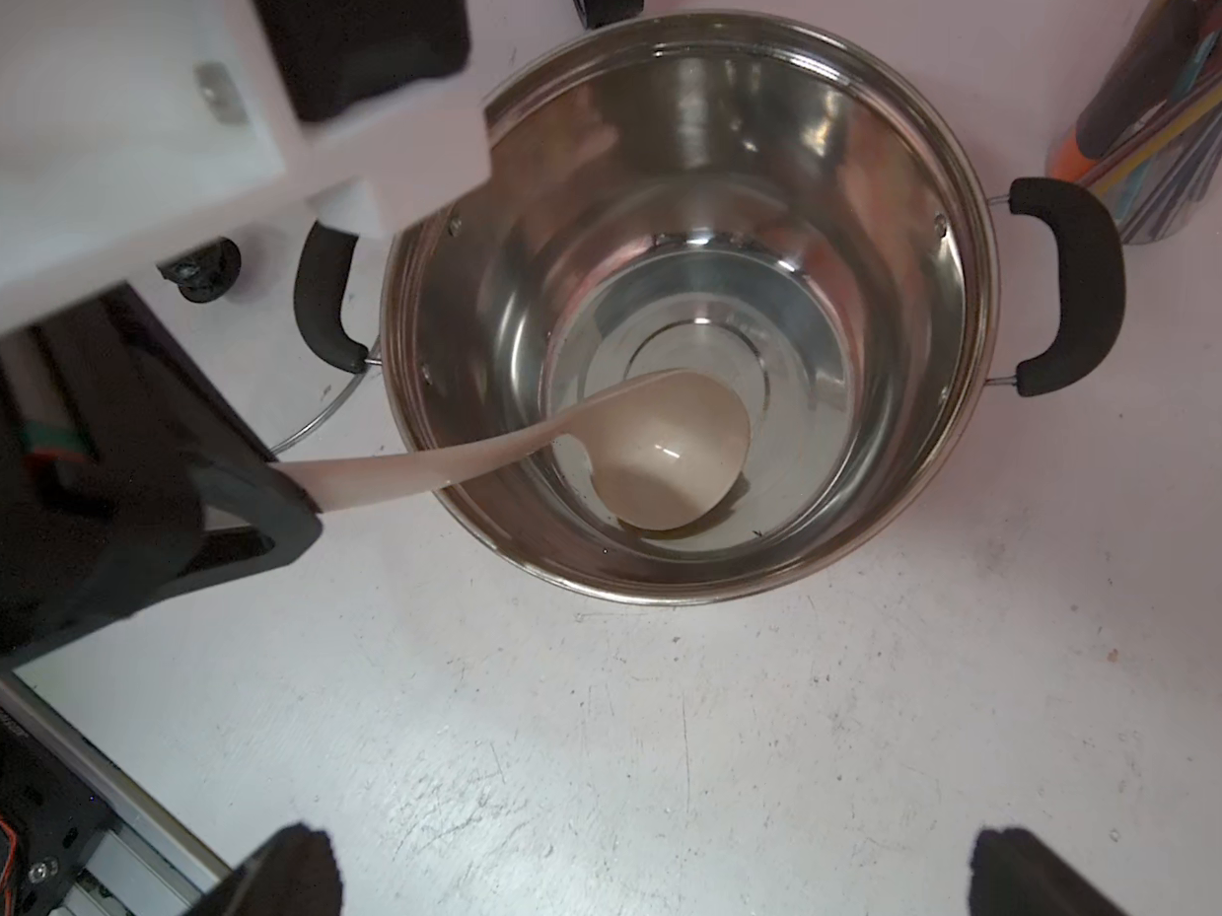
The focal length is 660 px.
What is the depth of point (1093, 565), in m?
0.346
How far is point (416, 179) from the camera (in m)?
0.109
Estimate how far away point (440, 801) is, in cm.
36.4
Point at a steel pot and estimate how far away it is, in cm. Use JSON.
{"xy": [727, 214], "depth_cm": 39.6}
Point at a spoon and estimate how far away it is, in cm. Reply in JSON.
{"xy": [661, 428], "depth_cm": 35.8}
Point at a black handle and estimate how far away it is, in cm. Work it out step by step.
Pixel: (1082, 227)
Edge pixels: (1064, 181), (1070, 383)
Size in pixels = sqrt((1070 - 1064)^2 + (383 - 181)^2) = 202 px
Actual size: about 7.6 cm
Distance from the camera = focal length * actual size / size in pixels = 660 * 7.6 / 202 = 24.8 cm
